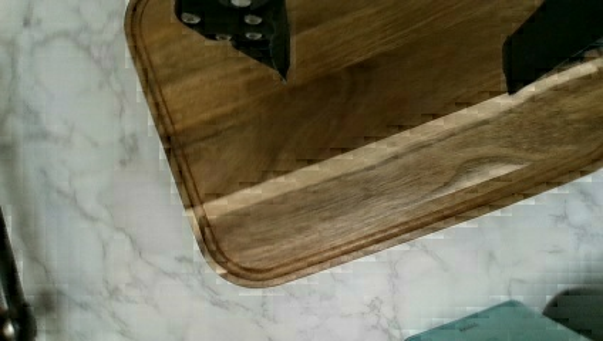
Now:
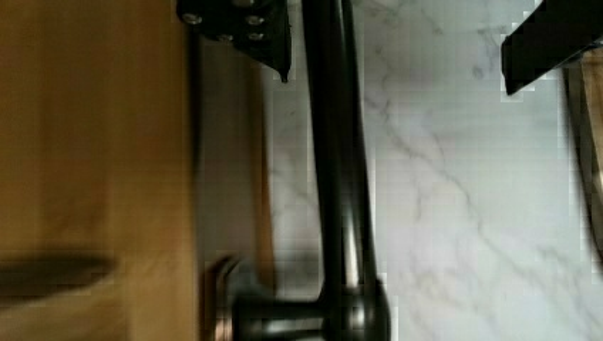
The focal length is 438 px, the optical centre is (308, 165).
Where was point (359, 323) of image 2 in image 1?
[10, 330]
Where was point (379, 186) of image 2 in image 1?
[79, 243]
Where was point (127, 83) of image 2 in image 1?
out of view
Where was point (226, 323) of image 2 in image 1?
out of view
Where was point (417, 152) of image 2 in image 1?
[98, 217]
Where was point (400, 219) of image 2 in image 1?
[95, 260]
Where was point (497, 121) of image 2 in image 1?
[139, 187]
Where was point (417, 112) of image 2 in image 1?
[93, 192]
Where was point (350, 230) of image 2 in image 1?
[1, 284]
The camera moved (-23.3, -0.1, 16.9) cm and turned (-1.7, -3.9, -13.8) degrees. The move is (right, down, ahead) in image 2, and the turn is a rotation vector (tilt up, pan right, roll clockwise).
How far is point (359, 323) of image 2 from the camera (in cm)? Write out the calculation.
In image 1: (10, 330)
Lens distortion: small
Without the rotation = (10, 330) rotated by (1.7, 3.9, 13.8) degrees = (27, 240)
Shift in x = 27 - 359 = -332 px
Pixels from centre = 27 - 308 = -281 px
Depth = (focal length * move right - pixels from centre * move ahead) / shift = (438 * (-23.3) - (-281) * 16.9) / (-332) = (-10205.4 - (-4748.9)) / (-332) = -5456.5 / (-332) = 16.4 cm
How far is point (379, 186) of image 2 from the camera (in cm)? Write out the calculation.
In image 1: (79, 243)
Lens distortion: small
Without the rotation = (79, 243) rotated by (1.7, 3.9, 13.8) degrees = (106, 176)
Shift in x = 106 - 379 = -273 px
Pixels from centre = 106 - 308 = -202 px
Depth = (focal length * move right - pixels from centre * move ahead) / shift = (438 * (-23.3) - (-202) * 16.9) / (-273) = (-10205.4 - (-3413.8)) / (-273) = -6791.6 / (-273) = 24.9 cm
